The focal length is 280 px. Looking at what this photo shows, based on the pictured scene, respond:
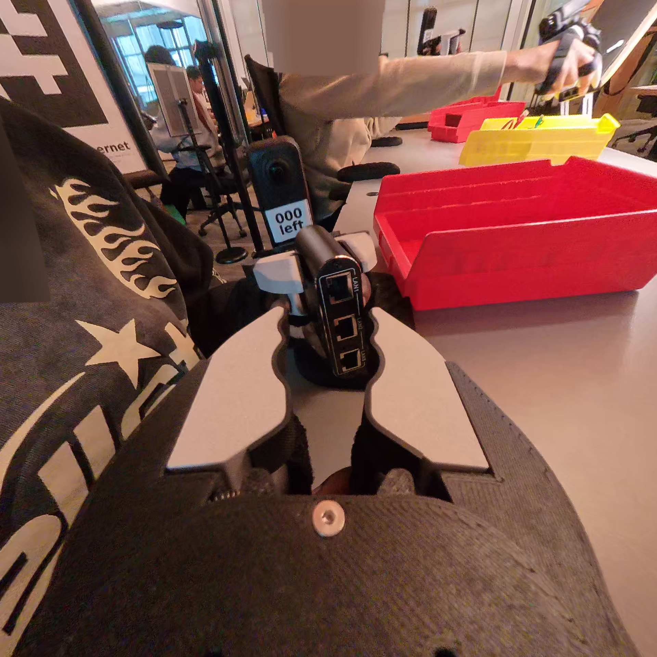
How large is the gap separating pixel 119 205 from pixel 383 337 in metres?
0.283

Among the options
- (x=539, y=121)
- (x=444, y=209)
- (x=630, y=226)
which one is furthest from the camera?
(x=539, y=121)

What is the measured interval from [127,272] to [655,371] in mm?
480

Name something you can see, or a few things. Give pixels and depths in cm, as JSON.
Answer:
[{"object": "table", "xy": [533, 373], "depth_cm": 25.1}]

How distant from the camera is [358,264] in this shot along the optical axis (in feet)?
0.396

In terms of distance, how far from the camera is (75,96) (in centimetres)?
38.3

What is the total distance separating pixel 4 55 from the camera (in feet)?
1.094

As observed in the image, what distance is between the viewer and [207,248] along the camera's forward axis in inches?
15.00

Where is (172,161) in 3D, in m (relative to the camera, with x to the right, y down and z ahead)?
(-1.337, -1.431, 2.365)

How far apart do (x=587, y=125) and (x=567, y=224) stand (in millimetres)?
768

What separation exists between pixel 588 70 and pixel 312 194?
72.4 centimetres

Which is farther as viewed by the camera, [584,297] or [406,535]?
[584,297]

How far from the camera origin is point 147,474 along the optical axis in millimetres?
60

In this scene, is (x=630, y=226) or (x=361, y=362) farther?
(x=630, y=226)

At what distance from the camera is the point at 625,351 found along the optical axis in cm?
26.0

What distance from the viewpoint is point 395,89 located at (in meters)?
0.661

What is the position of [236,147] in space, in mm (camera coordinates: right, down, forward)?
(-210, -411, 627)

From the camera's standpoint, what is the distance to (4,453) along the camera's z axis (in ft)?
0.456
